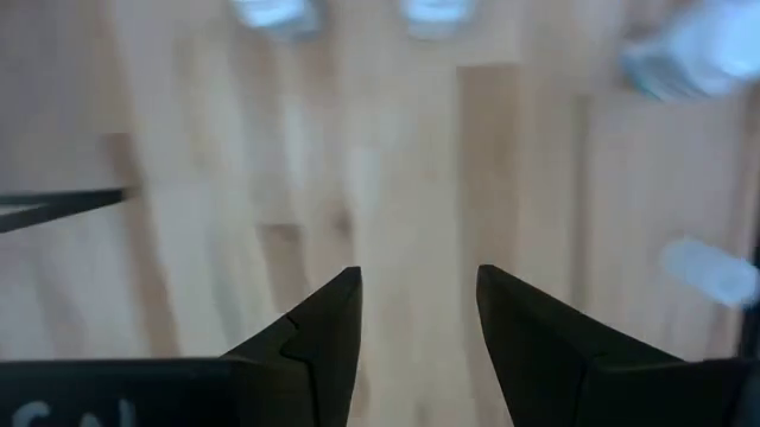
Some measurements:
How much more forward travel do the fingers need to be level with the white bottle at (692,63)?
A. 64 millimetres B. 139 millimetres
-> B
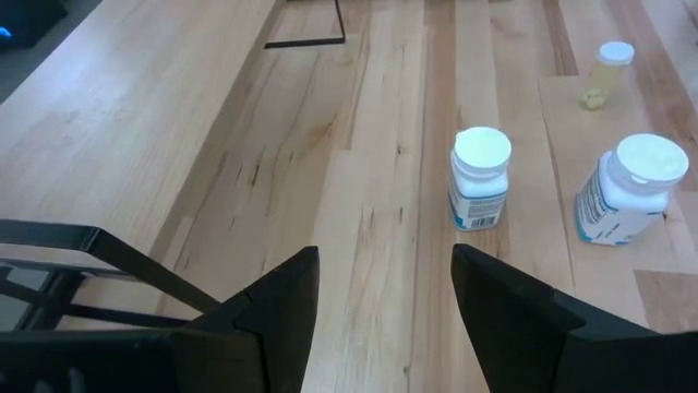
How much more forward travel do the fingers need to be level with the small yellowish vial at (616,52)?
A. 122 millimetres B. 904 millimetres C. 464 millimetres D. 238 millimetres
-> D
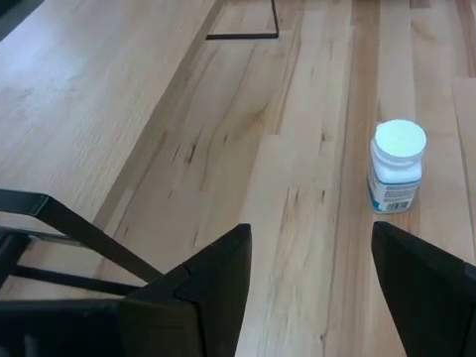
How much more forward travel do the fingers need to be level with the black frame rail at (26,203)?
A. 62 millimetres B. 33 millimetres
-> B
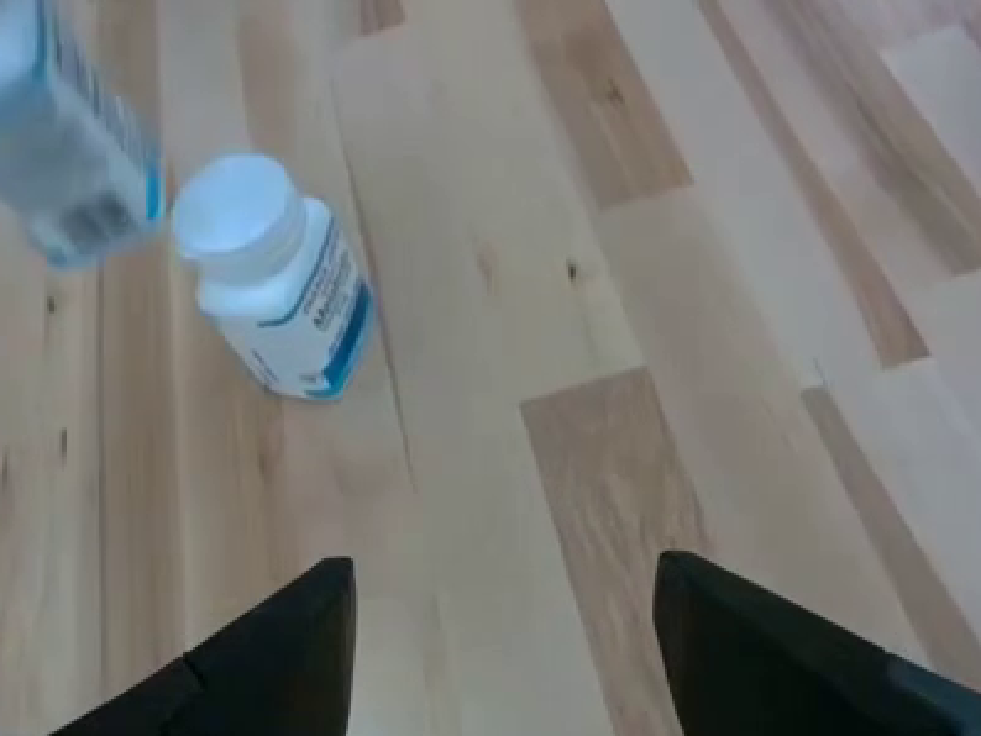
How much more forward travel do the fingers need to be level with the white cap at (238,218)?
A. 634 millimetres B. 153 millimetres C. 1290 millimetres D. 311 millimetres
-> B
